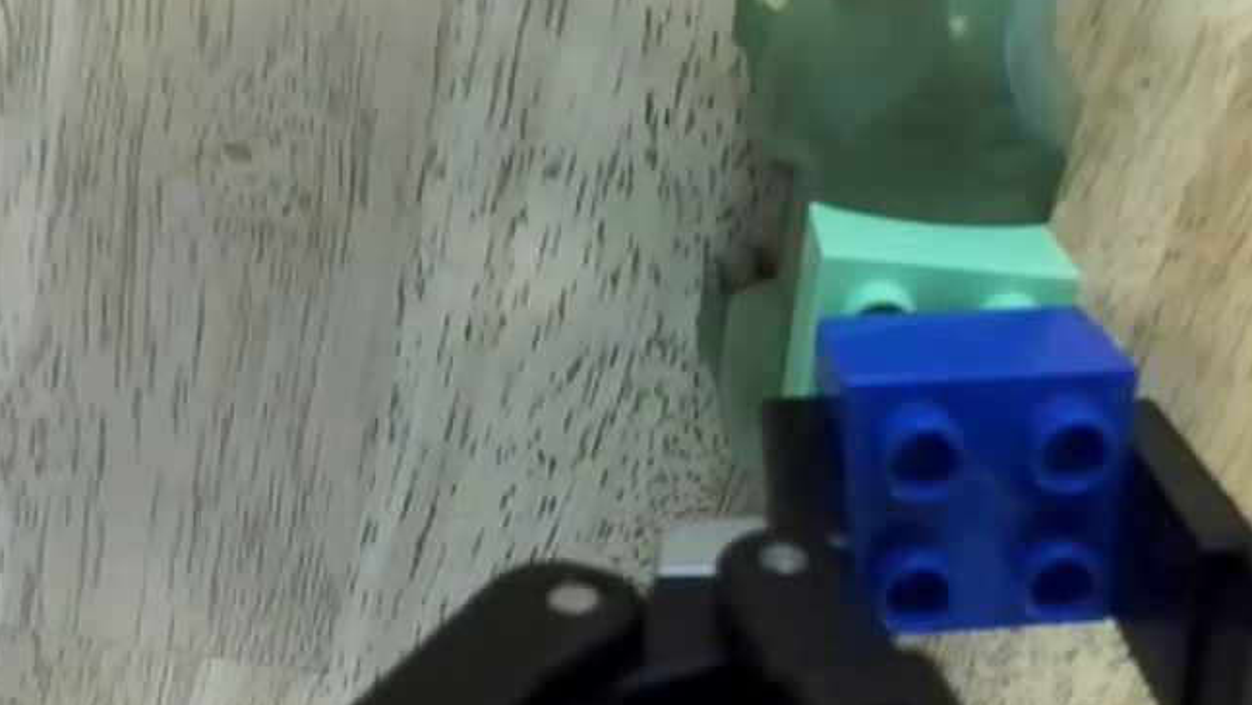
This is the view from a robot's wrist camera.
Tell me if the block would slide into a 6cm opening without touching the sides.
yes
